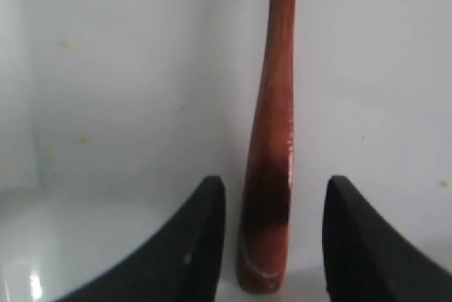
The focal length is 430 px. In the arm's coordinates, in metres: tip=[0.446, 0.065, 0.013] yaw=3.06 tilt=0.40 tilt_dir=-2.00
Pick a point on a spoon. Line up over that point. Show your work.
Spoon: at (266, 197)
Going straight down, the gripper lands at: (272, 198)
Offset right in the picture ≈ -0.001 m
Offset up in the picture ≈ 0.001 m
Picture right, in the arm's axes = (cos(yaw), sin(yaw)) = (cos(3.06), sin(3.06)) = (-0.997, 0.082)
Picture up, in the arm's axes = (-sin(yaw), cos(yaw)) = (-0.082, -0.997)
Move = offset right · picture right + offset up · picture up = -0.001 · (-0.997, 0.082) + 0.001 · (-0.082, -0.997) = (0.001, -0.001) m
Goal = tip + move = (0.446, 0.065) + (0.001, -0.001) = (0.447, 0.064) m
Length of the move = √(0.001² + (-0.001)²) = 0.001 m
Lined up already (within 0.02 m)? 0.001 < 0.02, so yes
